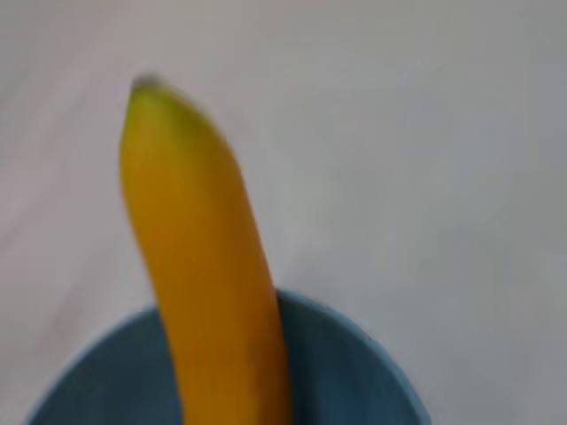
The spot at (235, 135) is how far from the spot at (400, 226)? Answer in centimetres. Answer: 13.1 cm
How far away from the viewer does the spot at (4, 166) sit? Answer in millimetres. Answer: 395 mm
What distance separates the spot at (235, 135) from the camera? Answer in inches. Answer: 13.9 in
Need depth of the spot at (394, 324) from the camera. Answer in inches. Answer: 10.1 in
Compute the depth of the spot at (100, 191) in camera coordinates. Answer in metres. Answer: 0.356 m
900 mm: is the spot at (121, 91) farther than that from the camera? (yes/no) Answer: No
